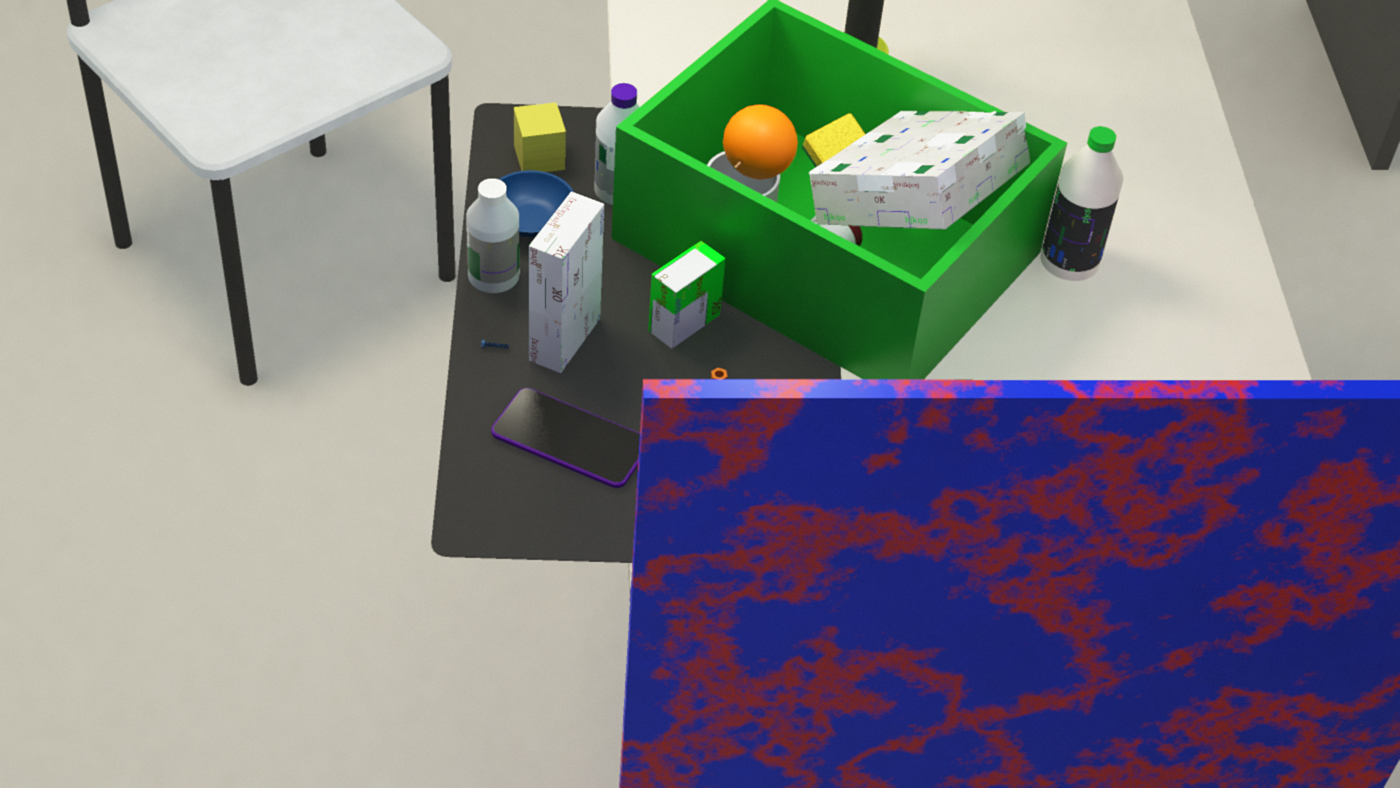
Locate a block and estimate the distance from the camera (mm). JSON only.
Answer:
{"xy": [539, 137], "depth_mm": 2488}

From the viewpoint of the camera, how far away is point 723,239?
2.340 metres

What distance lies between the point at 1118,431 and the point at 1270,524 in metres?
0.203

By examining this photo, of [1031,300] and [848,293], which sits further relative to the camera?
[1031,300]

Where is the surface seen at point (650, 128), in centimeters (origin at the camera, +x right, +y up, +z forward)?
(-5.5, 29.6, 237.8)

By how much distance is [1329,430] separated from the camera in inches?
69.72

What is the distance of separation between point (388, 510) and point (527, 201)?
84.2 cm

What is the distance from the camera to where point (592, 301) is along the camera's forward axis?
7.637ft

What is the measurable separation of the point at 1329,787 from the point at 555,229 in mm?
985

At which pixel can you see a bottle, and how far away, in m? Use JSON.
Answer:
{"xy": [493, 239], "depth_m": 2.331}

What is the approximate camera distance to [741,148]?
2332 mm

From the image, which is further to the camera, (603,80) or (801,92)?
(603,80)

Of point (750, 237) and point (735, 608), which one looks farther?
point (750, 237)

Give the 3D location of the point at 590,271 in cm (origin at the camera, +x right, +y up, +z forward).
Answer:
(-11.7, 13.1, 228.5)

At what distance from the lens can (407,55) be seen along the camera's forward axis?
3.175 meters

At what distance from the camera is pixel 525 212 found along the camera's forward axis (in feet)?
8.126

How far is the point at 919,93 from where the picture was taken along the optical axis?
243.6 centimetres

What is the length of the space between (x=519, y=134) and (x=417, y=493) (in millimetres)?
866

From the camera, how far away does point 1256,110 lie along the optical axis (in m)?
3.928
